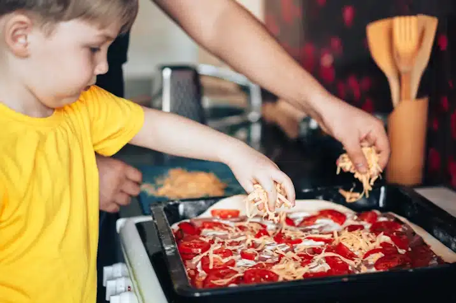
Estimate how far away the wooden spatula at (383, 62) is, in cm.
155.4
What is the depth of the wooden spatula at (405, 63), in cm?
148.2
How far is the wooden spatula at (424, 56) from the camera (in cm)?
148.4
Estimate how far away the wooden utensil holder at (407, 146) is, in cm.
156.6
